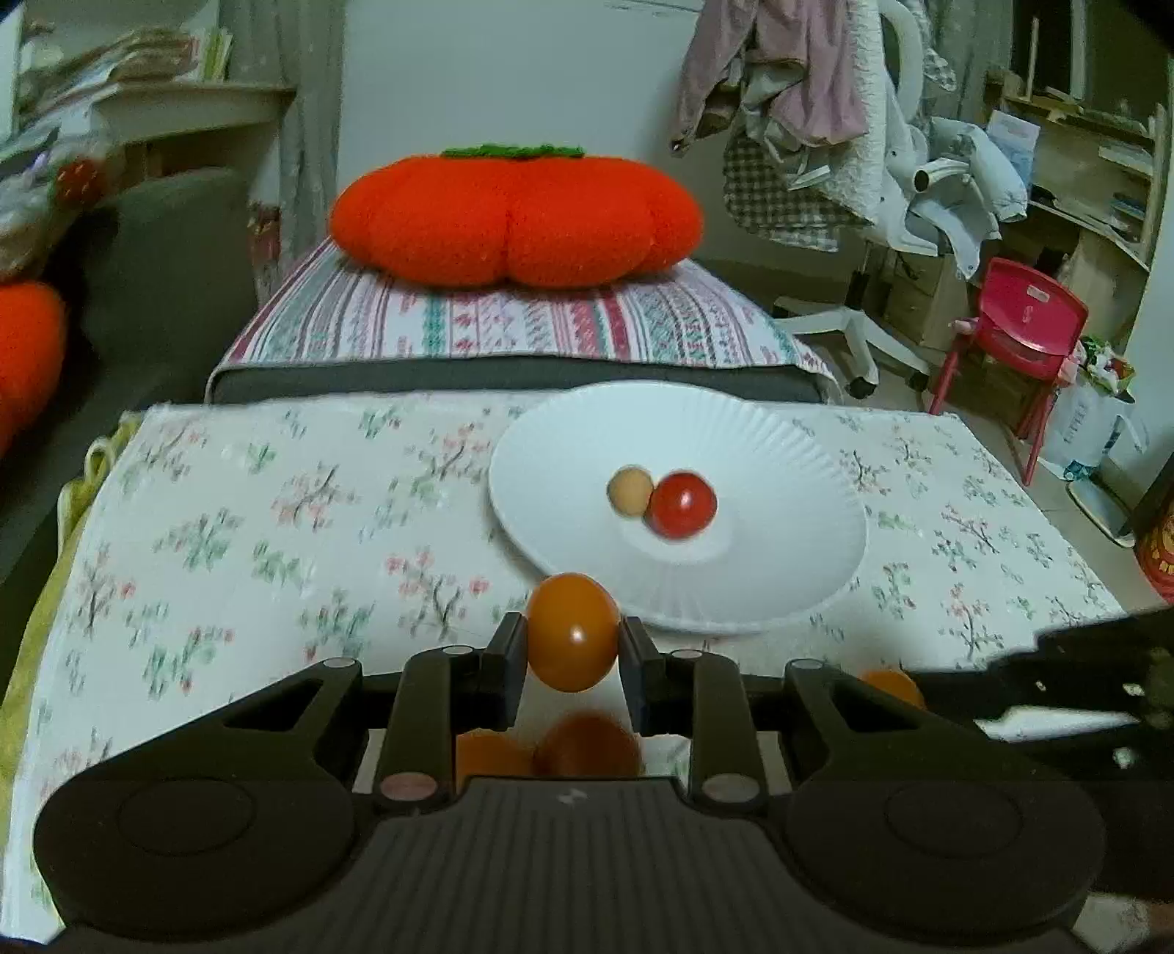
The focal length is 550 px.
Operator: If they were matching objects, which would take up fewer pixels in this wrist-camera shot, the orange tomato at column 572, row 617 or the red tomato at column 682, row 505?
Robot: the red tomato
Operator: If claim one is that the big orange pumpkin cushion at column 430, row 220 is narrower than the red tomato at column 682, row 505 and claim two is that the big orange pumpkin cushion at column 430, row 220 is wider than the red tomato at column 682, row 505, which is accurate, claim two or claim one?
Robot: claim two
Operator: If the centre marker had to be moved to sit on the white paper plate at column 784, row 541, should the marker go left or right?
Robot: right
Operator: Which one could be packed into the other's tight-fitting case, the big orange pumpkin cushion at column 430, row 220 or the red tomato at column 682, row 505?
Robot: the red tomato
